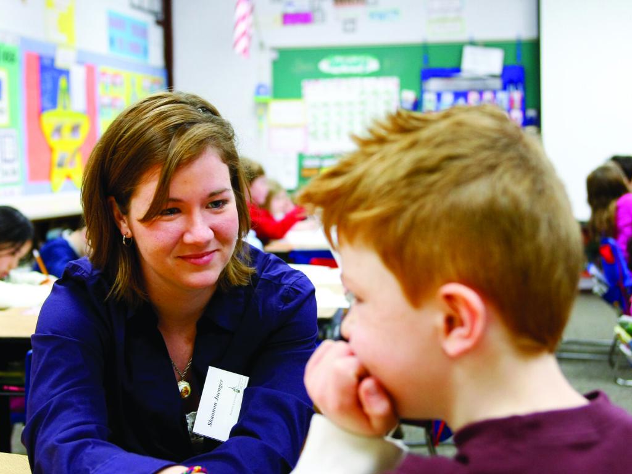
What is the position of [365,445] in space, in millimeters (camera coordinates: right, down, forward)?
(48, 201, 724)

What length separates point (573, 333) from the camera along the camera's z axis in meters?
5.56

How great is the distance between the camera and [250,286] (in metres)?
1.40

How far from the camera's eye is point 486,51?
678cm

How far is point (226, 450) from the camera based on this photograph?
1.11 metres

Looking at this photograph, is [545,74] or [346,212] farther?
[545,74]

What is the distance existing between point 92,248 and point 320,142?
19.4 ft

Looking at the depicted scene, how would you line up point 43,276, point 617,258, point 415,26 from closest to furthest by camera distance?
point 43,276 < point 617,258 < point 415,26

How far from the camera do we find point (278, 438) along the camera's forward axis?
117 centimetres

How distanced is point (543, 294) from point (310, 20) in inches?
266

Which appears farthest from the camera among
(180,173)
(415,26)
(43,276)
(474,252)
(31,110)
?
(415,26)

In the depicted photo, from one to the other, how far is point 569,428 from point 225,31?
7.06 meters

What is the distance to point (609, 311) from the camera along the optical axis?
6.34 m

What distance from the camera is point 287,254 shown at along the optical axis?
4.57m

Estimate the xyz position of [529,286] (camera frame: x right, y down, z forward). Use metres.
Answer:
(0.17, 0.04, 0.61)

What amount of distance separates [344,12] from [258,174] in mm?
2517

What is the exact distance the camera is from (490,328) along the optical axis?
0.61 metres

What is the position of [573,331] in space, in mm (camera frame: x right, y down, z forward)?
(1903, 702, 5617)

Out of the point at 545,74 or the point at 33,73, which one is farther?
the point at 545,74

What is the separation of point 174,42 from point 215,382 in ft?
21.2

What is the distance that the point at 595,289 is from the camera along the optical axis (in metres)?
4.44

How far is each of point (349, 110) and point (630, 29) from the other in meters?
2.51
